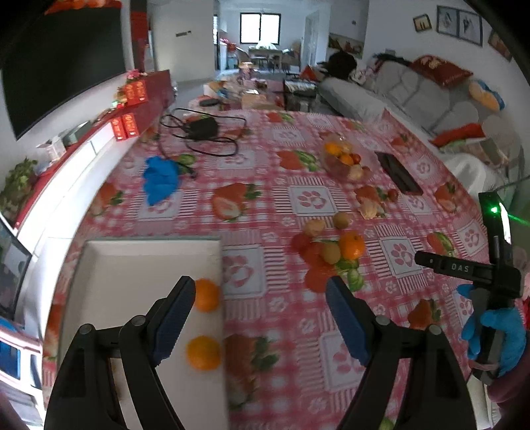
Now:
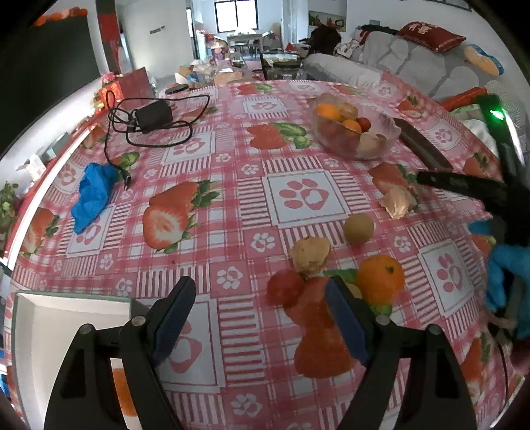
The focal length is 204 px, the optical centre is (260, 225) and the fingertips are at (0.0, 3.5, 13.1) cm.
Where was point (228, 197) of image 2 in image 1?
[267, 196]
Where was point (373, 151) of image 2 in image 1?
[358, 178]
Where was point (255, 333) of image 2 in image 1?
[284, 264]
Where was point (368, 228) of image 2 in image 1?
[348, 222]
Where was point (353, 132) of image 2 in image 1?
[345, 165]
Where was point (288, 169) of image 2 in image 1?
[303, 183]
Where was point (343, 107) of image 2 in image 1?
[342, 145]
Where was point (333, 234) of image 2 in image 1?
[327, 222]
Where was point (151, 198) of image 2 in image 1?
[214, 190]
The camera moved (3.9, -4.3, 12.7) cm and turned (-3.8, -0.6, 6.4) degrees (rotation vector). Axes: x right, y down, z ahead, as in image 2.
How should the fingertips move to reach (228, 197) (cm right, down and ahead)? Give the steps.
Match in image 1: (267, 196)
Lens distortion: small
Corrected for the turn = (267, 196) rotated by (3.8, 0.6, -6.4) degrees = (265, 181)
Disparity in x = 265 − 228 = 37 px
Pixels from centre = 265 − 260 = 5 px
Depth = (focal length × move right − pixels from centre × move ahead) ÷ disparity = (204 × 3.9 − 5 × 12.7) ÷ 37 = (795.6 − 63.5) ÷ 37 = 732.1 ÷ 37 = 19.8 cm
Right of the camera = (x − centre x) × depth ÷ focal length = (228 − 260) × 19.8 ÷ 204 = -3.1 cm
Down from the camera = (y − centre y) × depth ÷ focal length = (197 − 225) × 19.8 ÷ 204 = -2.7 cm
Offset = (right, down, depth) − fingertips = (-3.1, -2.7, 19.8) − (0.0, 3.5, 13.1) = (-3.1, -6.2, 6.7) cm
Between the fingers? no
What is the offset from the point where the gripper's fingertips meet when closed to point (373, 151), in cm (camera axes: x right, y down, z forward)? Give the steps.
Match in image 1: (358, 178)
Lens distortion: too large to triangulate
Depth by eye ≈ 20.1 cm
Right of the camera ≈ 13.3 cm
Down from the camera ≈ -8.8 cm
Offset = (right, down, depth) − fingertips = (13.3, -8.8, 20.1) − (0.0, 3.5, 13.1) = (13.3, -12.3, 7.0) cm
Between the fingers? no
